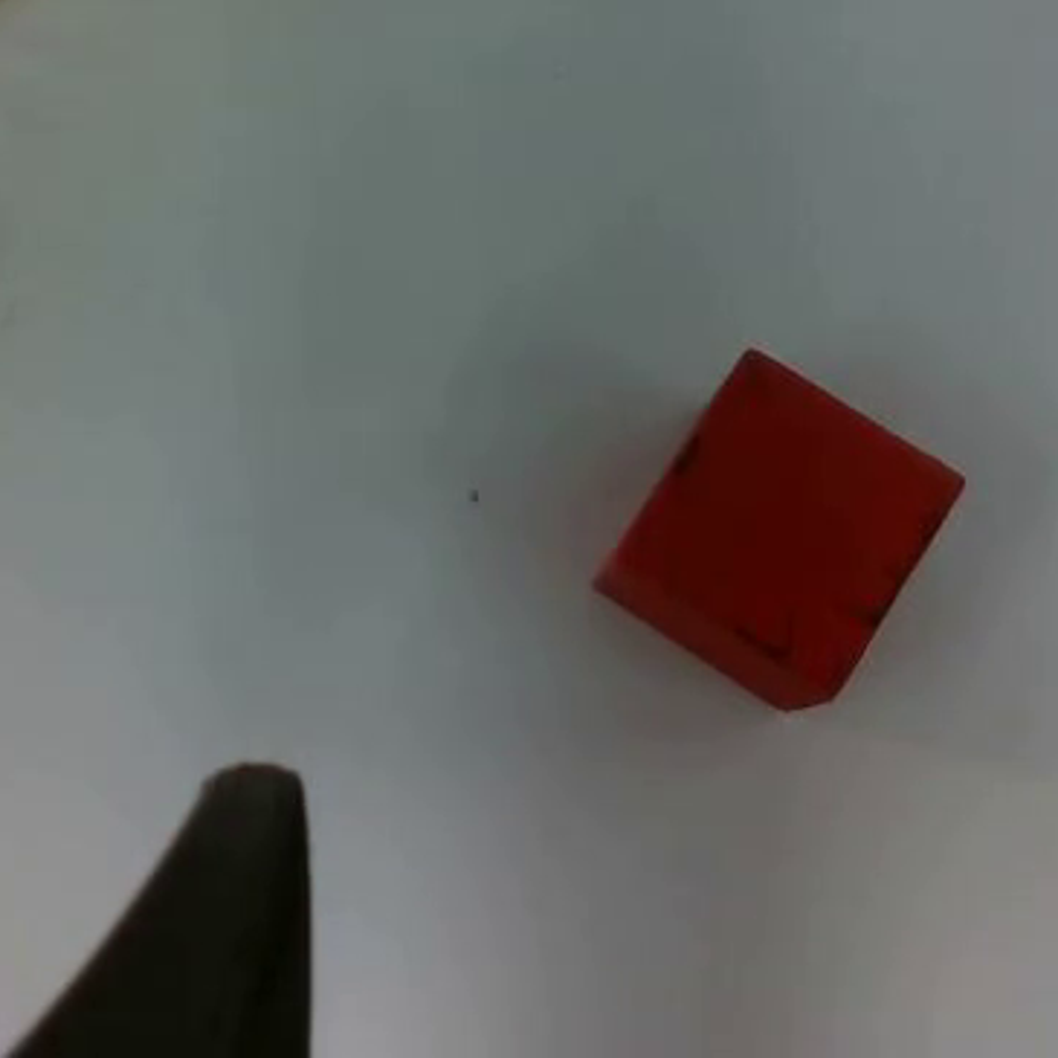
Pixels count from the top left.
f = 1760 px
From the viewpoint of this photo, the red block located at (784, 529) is 0.336 m away.
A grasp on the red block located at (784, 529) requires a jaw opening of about 0.049 m.
